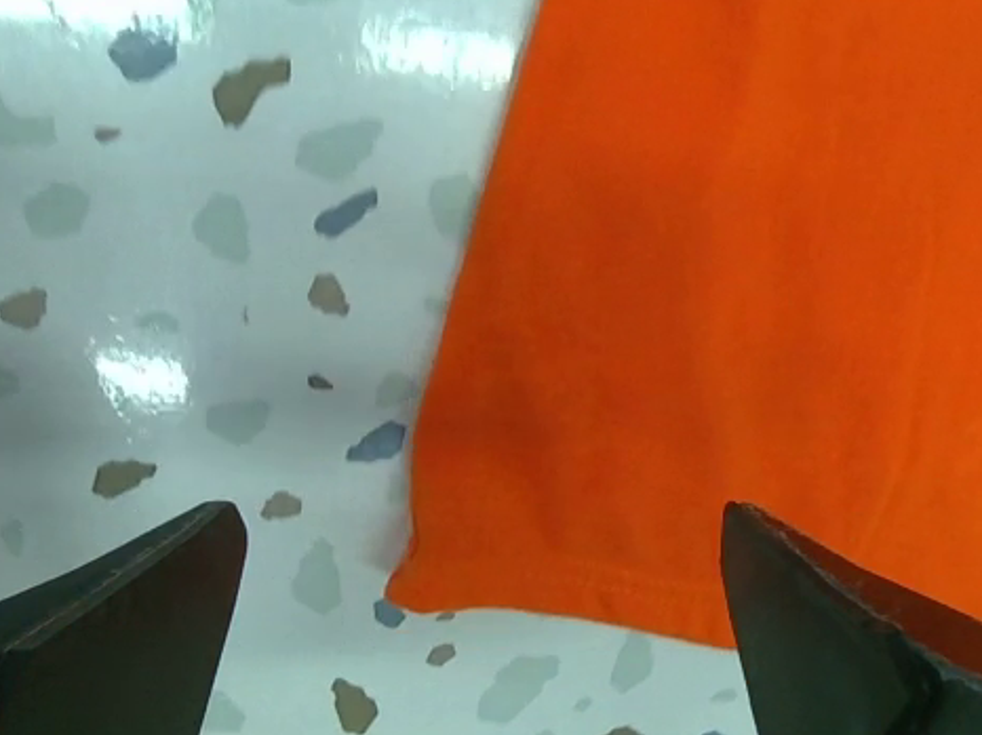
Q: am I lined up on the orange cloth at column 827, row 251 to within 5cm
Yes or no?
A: No.
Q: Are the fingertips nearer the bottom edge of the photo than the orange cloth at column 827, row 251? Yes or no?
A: Yes.
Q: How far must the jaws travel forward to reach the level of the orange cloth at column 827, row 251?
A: 9.1cm.
